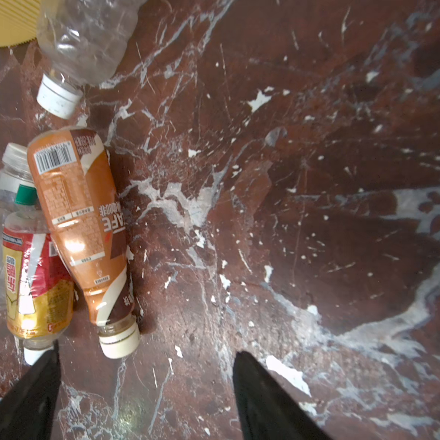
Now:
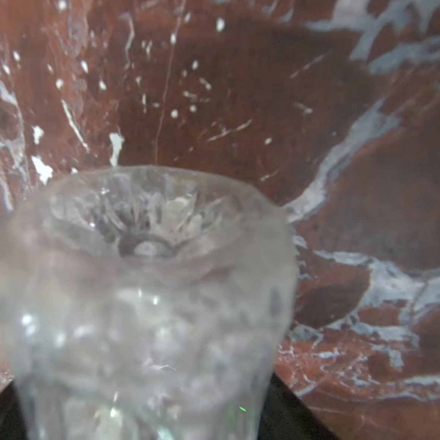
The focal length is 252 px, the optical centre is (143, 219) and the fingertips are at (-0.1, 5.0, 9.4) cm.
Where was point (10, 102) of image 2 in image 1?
[212, 248]
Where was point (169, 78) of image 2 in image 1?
[298, 240]
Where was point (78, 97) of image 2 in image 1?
[247, 247]
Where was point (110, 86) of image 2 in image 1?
[265, 243]
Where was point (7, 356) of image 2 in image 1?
[185, 402]
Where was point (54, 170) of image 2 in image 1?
[231, 282]
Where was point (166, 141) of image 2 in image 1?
[299, 270]
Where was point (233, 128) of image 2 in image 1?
[343, 266]
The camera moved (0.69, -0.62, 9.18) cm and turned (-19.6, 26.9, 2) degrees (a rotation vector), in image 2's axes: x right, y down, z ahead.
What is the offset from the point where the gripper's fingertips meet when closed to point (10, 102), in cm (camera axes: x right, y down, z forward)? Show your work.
In image 1: (212, 248)
Lens distortion: small
Corrected for the turn = (212, 248) rotated by (19.6, -26.9, -2) degrees = (90, 159)
Shift in x = 90 - 10 = 80 px
Pixels from centre = 90 - 143 = -53 px
Depth = (focal length * move right - pixels from centre * move ahead) / shift = (252 * 0.69 - (-53) * 9.18) / 80 = (173.88 - (-486.54)) / 80 = 660.42 / 80 = 8.3 cm
Right of the camera ~ -4.3 cm
Down from the camera ~ -3.6 cm
Offset = (right, down, depth) - fingertips = (-4.3, -3.6, 8.3) - (-0.1, 5.0, 9.4) = (-4.2, -8.6, -1.1) cm
Would closing now pinch that exact spot? no
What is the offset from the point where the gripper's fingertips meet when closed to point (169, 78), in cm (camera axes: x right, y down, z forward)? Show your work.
In image 1: (298, 240)
Lens distortion: small, but non-square pixels can throw off triangulation
Estimated depth ~ 7.5 cm
Right of the camera ~ 0.8 cm
Down from the camera ~ -3.9 cm
Offset = (right, down, depth) - fingertips = (0.8, -3.9, 7.5) - (-0.1, 5.0, 9.4) = (0.9, -8.9, -1.9) cm
Would closing now pinch that exact spot? no
